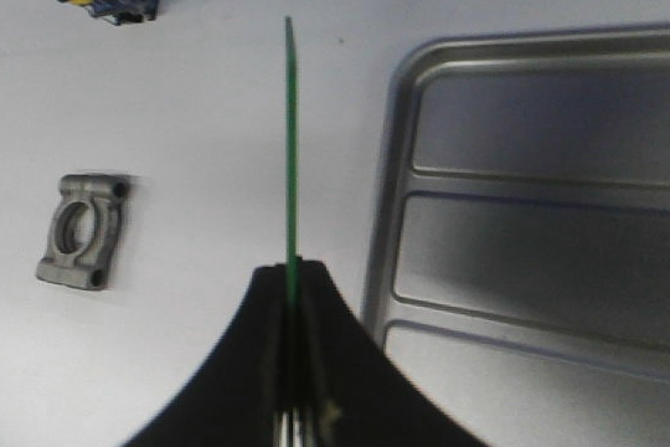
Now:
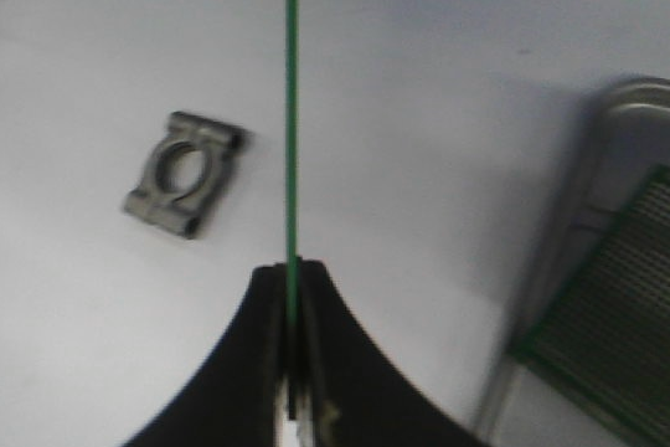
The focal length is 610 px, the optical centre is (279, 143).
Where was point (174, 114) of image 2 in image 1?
[63, 179]
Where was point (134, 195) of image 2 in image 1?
[44, 262]
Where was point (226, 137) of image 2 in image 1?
[108, 188]
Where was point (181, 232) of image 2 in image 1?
[88, 286]
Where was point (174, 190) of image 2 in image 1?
[77, 248]
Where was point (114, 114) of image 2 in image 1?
[23, 192]
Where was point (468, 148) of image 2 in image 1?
[309, 143]
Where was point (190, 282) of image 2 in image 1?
[108, 331]
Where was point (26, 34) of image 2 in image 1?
out of view
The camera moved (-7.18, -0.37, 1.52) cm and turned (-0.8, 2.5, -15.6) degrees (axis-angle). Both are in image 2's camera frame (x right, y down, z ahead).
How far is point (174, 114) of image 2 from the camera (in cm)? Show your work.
Match in image 1: (63, 179)
Lens distortion: small
With the camera's turn undone = (63, 179) rotated by (0.8, -2.5, 15.6) degrees = (32, 107)
Shift in x = 32 - 174 = -142 px
Pixels from centre = 32 - 279 = -247 px
Depth = (focal length × move right - pixels from centre × move ahead) / shift = (610 × (-7.18) - (-247) × 1.52) / (-142) = (-4379.8 - (-375.44)) / (-142) = -4004.36 / (-142) = 28.2 cm
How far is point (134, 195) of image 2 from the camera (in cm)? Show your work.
Match in image 1: (44, 262)
Lens distortion: small
With the camera's turn undone = (44, 262) rotated by (0.8, -2.5, 15.6) degrees = (-9, 183)
Shift in x = -9 - 134 = -143 px
Pixels from centre = -9 - 279 = -288 px
Depth = (focal length × move right - pixels from centre × move ahead) / shift = (610 × (-7.18) - (-288) × 1.52) / (-143) = (-4379.8 - (-437.76)) / (-143) = -3942.04 / (-143) = 27.6 cm
